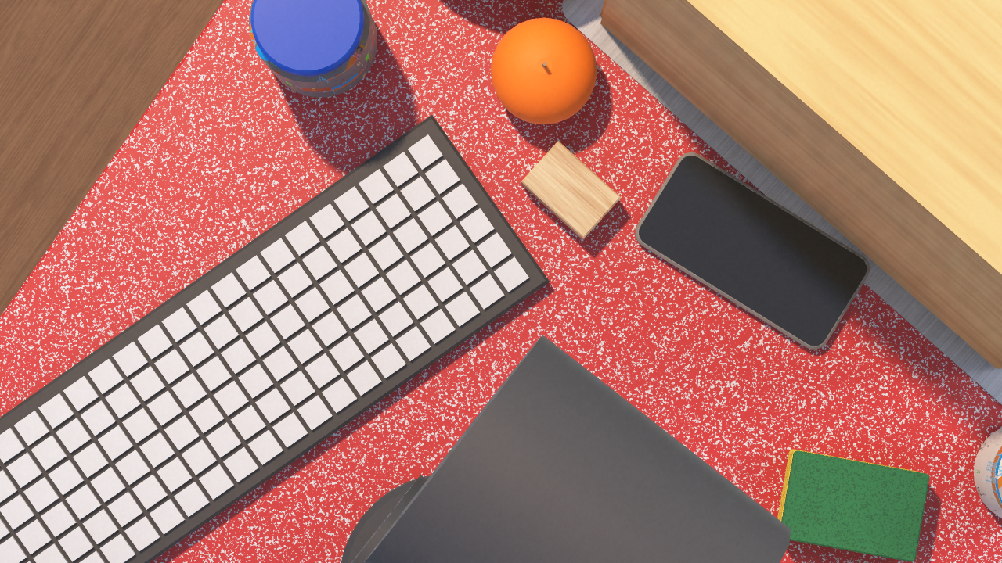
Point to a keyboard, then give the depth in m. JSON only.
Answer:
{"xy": [260, 359], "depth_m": 1.610}

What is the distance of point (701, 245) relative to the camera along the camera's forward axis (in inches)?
63.62

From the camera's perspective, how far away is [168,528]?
1604 mm

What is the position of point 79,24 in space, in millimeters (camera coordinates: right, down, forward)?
(-389, -237, 2344)

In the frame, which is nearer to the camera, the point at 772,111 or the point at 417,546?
the point at 417,546

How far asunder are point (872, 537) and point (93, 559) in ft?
1.61

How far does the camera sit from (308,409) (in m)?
1.61

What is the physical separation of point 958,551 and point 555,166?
35.6cm

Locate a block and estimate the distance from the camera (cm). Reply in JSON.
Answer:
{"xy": [570, 190], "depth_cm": 160.1}

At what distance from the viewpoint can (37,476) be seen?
5.276ft

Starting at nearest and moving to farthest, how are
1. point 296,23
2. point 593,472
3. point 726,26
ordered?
point 593,472, point 726,26, point 296,23

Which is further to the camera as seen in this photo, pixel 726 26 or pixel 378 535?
pixel 378 535

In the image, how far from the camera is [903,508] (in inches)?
62.64

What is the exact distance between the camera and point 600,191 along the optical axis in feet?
5.25

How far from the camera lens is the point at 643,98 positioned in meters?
1.63

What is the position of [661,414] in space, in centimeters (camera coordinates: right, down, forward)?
(10.2, 8.5, 162.3)

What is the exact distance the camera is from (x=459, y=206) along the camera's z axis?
160.9cm

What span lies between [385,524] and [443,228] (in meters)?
0.26

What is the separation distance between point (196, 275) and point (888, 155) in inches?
20.02
